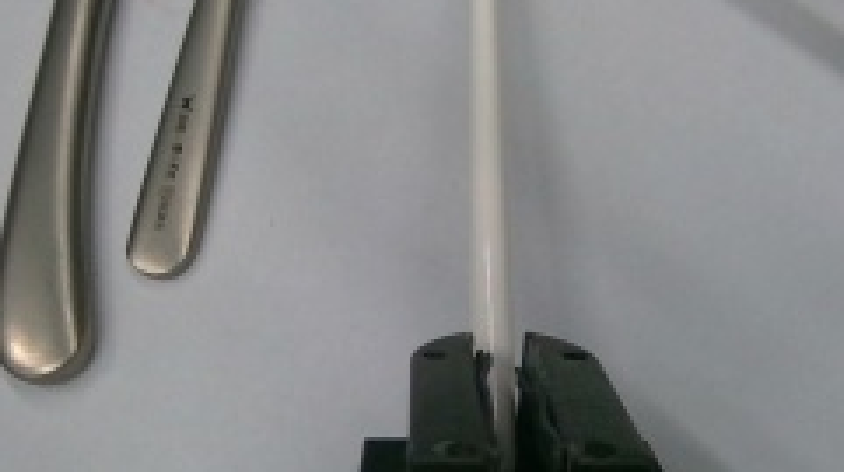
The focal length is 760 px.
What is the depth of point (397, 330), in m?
0.14
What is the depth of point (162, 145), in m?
0.15
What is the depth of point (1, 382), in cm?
14.1
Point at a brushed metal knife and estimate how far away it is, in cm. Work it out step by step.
Position in the image: (187, 148)
Endpoints: (169, 90), (224, 103)
Apparent size = √((224 − 169)² + (103 − 90)²) = 57 px
True size ≈ 1.2 cm
Depth = focal length × true size ÷ apparent size = 760 × 1.2 ÷ 57 = 16.0 cm
